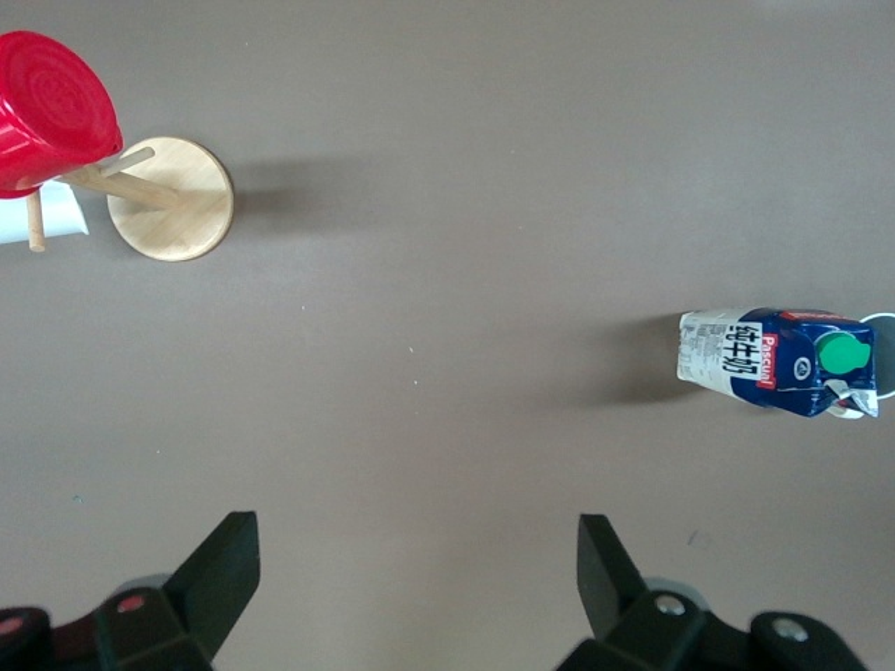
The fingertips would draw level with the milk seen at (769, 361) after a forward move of 29.0 cm.
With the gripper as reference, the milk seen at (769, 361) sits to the right.
